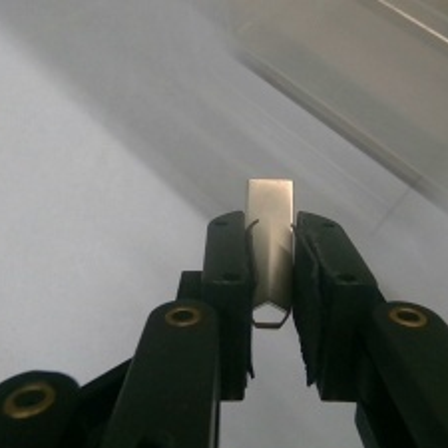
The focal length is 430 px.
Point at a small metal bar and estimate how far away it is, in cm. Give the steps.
Pixel: (269, 192)
Edge pixels: (268, 180), (268, 327)
Apparent span = 327 - 180 = 147 px
Actual span ~ 4.1 cm
Depth = focal length * actual span / apparent span = 430 * 4.1 / 147 = 12.0 cm
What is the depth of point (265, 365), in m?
0.15
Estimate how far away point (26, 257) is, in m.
0.17
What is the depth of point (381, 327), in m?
0.07
